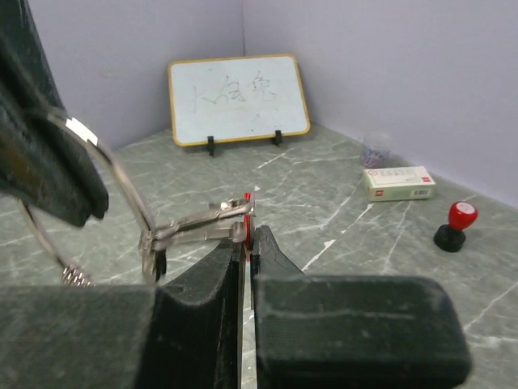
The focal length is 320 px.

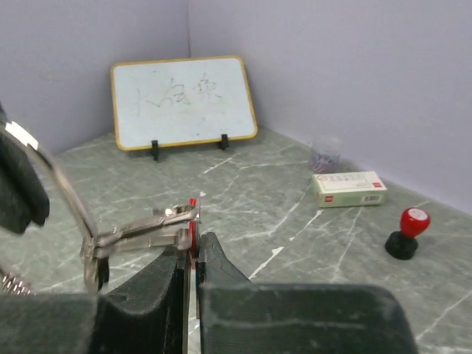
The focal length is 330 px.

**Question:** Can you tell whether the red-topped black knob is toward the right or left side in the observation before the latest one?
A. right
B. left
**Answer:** A

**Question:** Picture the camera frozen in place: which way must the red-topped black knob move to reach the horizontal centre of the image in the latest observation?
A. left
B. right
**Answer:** A

